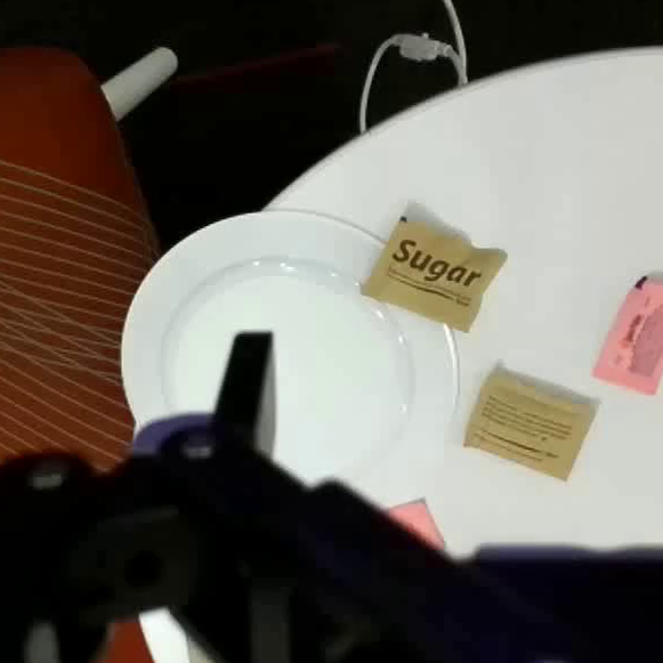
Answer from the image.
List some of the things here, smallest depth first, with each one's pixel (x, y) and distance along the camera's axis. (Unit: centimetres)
- brown sugar packet: [426, 269], 43.3 cm
- brown sugar packet: [514, 419], 45.6 cm
- white cable: [422, 48], 108.7 cm

